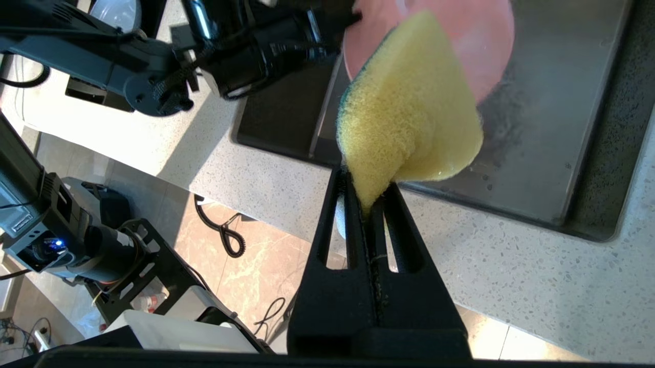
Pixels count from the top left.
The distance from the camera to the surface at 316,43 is 0.37 m.
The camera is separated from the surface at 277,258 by 1.53 m.
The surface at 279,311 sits 1.46 m from the camera.
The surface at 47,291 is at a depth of 2.51 m.
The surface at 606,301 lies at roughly 0.29 m from the camera.
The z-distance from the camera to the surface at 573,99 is 0.48 m.
